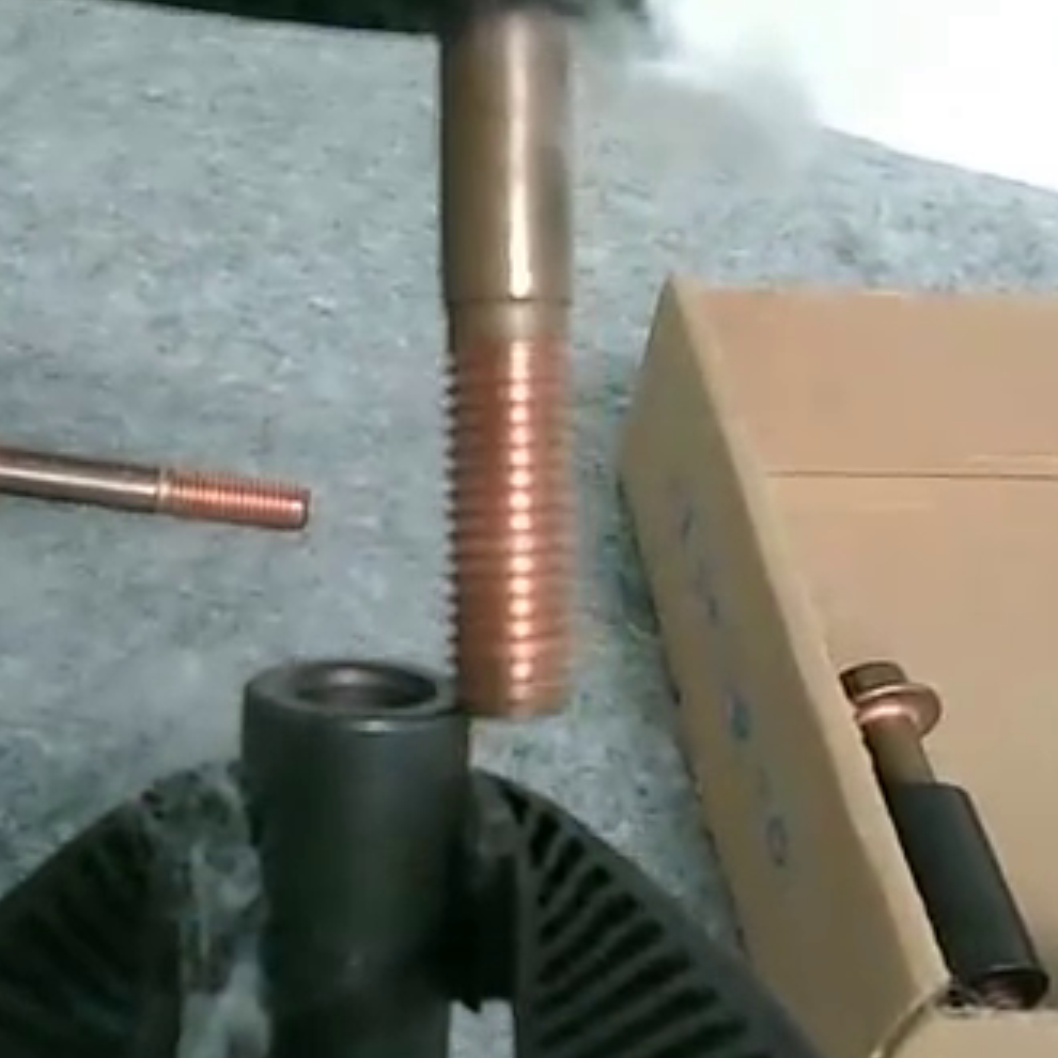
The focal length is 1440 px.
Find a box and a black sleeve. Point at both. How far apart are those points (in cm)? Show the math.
Box: at (735, 626), depth ≈ 24.0 cm
Black sleeve: at (354, 867), depth ≈ 11.0 cm
Gap in the image plane ≈ 5.8 cm
Depth gap = 24.0 - 11.0 = 13.0 cm
Total distance = √(gap in the image plane² + depth gap²) = √(5.8² + 13.0²) = 14.2 cm
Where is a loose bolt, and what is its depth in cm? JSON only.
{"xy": [113, 476], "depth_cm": 28.7}
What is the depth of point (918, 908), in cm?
18.3
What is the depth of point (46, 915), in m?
0.099
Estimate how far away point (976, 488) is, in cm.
32.7
